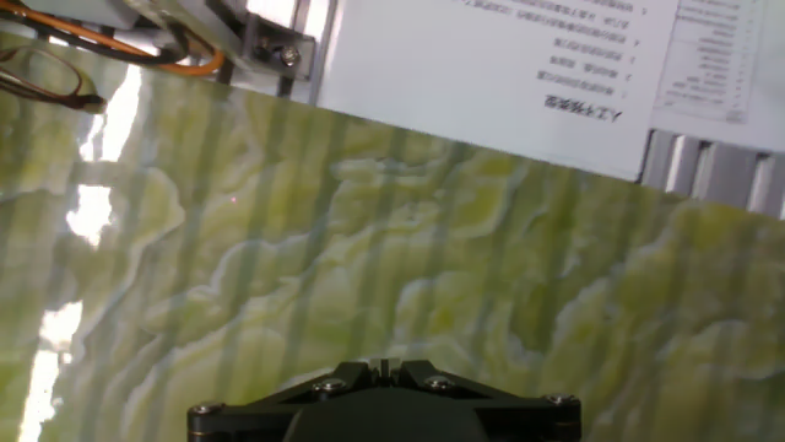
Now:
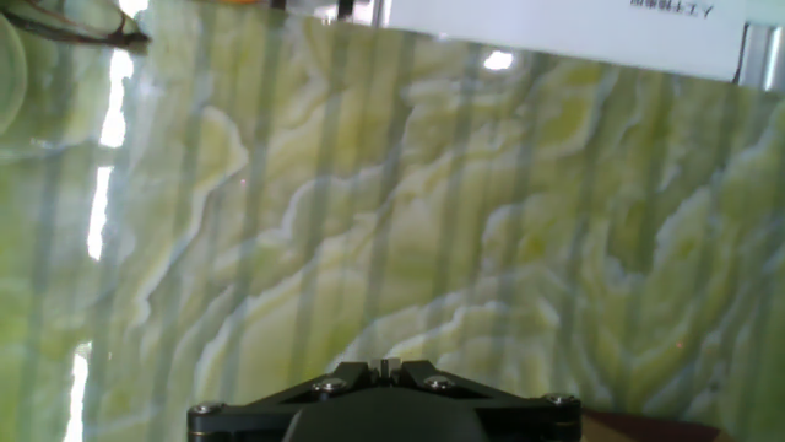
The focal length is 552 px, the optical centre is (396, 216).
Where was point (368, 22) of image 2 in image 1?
[305, 102]
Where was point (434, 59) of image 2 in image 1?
[363, 140]
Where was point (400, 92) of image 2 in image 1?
[330, 168]
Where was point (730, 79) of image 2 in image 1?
[633, 179]
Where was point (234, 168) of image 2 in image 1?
[171, 226]
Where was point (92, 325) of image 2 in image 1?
[29, 363]
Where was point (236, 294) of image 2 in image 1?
[164, 343]
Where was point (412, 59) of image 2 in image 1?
[343, 138]
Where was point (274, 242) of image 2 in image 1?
[202, 297]
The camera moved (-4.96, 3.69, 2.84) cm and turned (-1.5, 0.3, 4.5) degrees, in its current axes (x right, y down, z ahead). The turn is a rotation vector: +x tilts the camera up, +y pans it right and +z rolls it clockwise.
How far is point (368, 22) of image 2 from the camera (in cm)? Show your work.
Same point in image 1: (305, 102)
Lens distortion: small
Without the rotation = (305, 102) rotated by (1.5, -0.3, -4.5) degrees = (292, 94)
Shift in x = 292 - 368 = -76 px
Pixels from centre = 292 - 396 = -104 px
Depth = (focal length · move right - pixels from centre · move ahead) / shift = (552 · (-4.96) - (-104) · 2.84) / (-76) = (-2737.92 - (-295.36)) / (-76) = -2442.56 / (-76) = 32.1 cm
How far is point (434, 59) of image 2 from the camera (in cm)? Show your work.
Same point in image 1: (363, 140)
Lens distortion: small
Without the rotation = (363, 140) rotated by (1.5, -0.3, -4.5) degrees = (354, 128)
Shift in x = 354 - 434 = -80 px
Pixels from centre = 354 - 396 = -42 px
Depth = (focal length · move right - pixels from centre · move ahead) / shift = (552 · (-4.96) - (-42) · 2.84) / (-80) = (-2737.92 - (-119.28)) / (-80) = -2618.64 / (-80) = 32.7 cm
